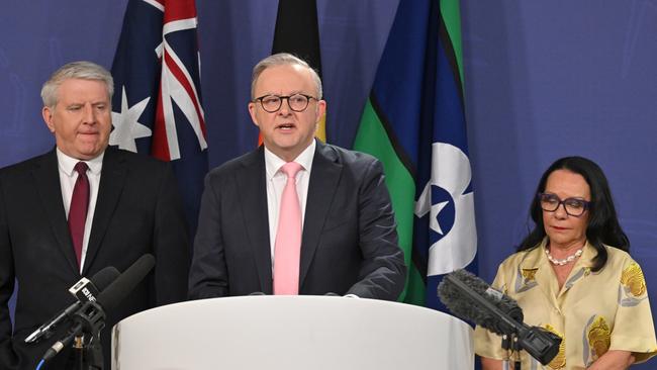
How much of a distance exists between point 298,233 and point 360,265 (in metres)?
0.23

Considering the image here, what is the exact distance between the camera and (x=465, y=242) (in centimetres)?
762

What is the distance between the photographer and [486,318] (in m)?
4.30

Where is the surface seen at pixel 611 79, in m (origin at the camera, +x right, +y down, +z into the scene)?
(1.24, -0.46, 8.18)

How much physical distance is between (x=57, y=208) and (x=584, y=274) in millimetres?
1886

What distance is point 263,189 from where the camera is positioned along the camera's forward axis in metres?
6.05

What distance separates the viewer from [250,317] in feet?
12.5

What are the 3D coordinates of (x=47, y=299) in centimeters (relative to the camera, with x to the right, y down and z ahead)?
(-96, 39, 639)

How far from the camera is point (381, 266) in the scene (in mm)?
5677

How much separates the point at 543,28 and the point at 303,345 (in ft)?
15.6

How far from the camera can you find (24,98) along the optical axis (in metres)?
8.20

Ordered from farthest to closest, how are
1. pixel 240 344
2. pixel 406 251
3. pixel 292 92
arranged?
pixel 406 251, pixel 292 92, pixel 240 344

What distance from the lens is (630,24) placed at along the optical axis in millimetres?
8219

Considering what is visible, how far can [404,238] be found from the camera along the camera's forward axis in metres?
7.61

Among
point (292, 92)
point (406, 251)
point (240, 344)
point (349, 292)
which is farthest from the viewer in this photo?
point (406, 251)

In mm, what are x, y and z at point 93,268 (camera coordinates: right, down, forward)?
(-812, 288, 6458)

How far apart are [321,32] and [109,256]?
225 centimetres

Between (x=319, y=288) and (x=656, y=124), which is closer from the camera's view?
(x=319, y=288)

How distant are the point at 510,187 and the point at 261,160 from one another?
7.69 ft

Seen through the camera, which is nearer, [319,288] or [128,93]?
[319,288]

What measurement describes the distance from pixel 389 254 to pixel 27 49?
303cm

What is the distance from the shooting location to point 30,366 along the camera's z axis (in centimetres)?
622

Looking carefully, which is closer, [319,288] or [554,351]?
[554,351]
